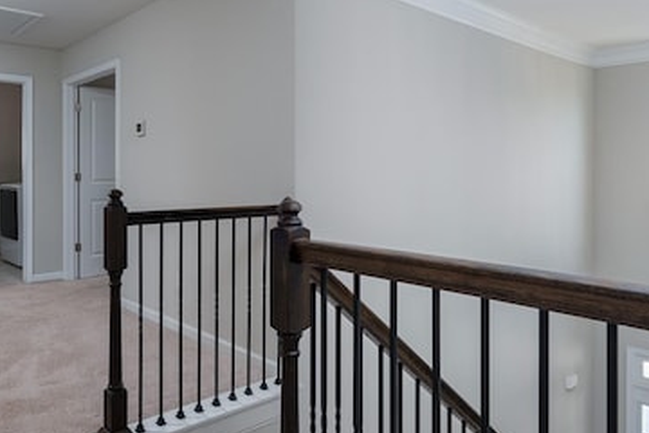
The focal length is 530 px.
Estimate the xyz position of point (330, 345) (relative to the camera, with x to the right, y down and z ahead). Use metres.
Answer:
(0.02, 0.73, 3.16)

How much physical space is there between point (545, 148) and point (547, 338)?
175 inches

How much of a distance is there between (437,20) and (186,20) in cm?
176

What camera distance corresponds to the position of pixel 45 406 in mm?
2434

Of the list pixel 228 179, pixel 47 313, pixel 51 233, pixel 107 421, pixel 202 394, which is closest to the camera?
pixel 107 421

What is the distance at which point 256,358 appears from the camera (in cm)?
309

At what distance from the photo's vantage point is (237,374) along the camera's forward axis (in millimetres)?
2998

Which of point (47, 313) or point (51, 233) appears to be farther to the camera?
point (51, 233)

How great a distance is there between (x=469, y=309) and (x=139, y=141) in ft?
9.24

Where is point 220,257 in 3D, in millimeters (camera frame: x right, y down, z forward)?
(-657, 247, 3289)

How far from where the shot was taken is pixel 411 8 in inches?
139

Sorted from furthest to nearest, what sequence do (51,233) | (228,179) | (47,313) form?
(51,233) → (47,313) → (228,179)

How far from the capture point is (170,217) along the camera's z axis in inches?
87.2

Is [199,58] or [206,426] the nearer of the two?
[206,426]

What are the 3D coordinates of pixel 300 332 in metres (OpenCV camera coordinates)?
(-0.07, 0.30, 1.43)

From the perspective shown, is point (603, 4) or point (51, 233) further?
point (51, 233)

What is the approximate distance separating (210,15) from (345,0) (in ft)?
2.88

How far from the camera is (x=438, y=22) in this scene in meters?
3.77

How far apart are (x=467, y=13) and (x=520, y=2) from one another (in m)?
0.43

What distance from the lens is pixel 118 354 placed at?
2142mm

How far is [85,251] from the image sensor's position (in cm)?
515

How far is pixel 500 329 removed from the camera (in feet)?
14.8

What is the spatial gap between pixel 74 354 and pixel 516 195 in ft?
11.9
